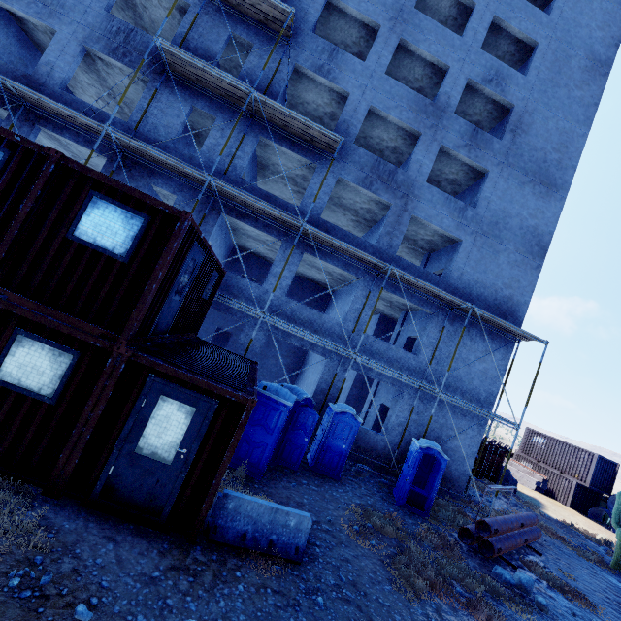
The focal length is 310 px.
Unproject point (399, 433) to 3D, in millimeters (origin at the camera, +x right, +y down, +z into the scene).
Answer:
(4113, 5686, 14383)

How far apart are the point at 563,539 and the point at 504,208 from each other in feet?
55.0

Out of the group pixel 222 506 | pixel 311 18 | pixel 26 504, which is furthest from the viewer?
pixel 311 18

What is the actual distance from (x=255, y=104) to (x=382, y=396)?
610 inches

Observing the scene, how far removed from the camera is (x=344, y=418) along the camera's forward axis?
11141mm

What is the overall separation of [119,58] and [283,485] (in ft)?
58.8

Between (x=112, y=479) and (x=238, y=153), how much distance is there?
1309 centimetres

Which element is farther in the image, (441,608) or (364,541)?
(364,541)

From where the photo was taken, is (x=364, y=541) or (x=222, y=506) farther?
(x=364, y=541)

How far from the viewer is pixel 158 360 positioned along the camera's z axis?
5633 millimetres

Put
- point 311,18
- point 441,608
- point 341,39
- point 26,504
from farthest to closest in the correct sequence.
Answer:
point 341,39, point 311,18, point 441,608, point 26,504

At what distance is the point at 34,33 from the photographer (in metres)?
14.6

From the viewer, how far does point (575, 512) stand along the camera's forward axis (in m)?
22.9

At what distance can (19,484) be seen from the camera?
16.1ft

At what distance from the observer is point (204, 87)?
1352cm

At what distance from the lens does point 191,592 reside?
14.6 ft

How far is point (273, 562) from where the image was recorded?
5723mm

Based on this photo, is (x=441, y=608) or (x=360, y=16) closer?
(x=441, y=608)

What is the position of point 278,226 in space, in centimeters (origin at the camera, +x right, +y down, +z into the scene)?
(-140, -372, 1375)

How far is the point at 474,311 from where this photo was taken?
14.1 meters

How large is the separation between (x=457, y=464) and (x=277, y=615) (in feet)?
42.2

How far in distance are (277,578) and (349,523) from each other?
350 centimetres

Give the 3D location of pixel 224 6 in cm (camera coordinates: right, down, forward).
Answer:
(-384, -1361, 1389)
